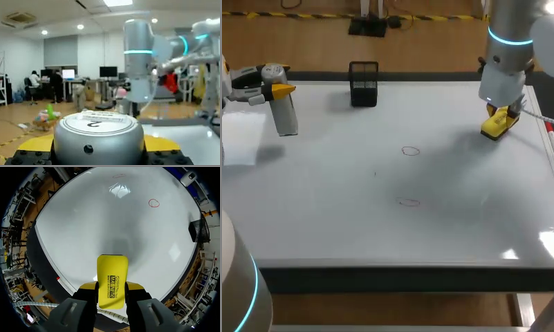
- Distance of the surface at (68, 109) relative to the surface at (104, 90)? Spell it out.
- one hundred forty-one centimetres
- Camera-wise, the surface at (195, 108) or the surface at (201, 144), which is closer?
- the surface at (201, 144)
- Tell me the distance from the viewpoint to the surface at (68, 109). Spell it out.
- four hundred twenty centimetres
- farther from camera: the surface at (81, 6) or the surface at (104, 90)?
- the surface at (104, 90)
- Next, the distance between the surface at (52, 40) and the surface at (186, 23). Spell it out.
- four hundred ninety-six centimetres
